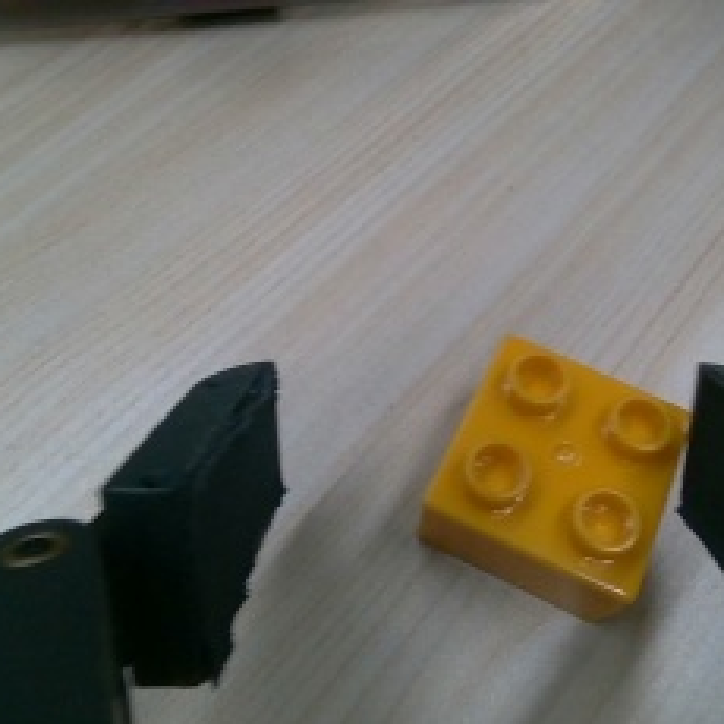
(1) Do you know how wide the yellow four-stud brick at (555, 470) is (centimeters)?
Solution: Approximately 3.2 cm.
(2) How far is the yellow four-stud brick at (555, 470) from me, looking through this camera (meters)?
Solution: Approximately 0.102 m.
